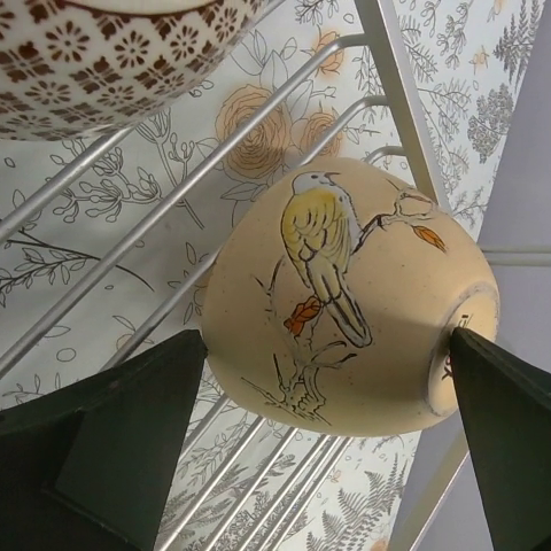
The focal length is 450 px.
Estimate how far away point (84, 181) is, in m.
0.152
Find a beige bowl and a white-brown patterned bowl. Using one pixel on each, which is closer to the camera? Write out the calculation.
Beige bowl: at (342, 284), depth ≈ 13.2 cm
White-brown patterned bowl: at (56, 69), depth ≈ 7.0 cm
Depths: 7.0 < 13.2
Answer: white-brown patterned bowl
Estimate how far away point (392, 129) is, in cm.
25.8
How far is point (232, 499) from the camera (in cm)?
25.6
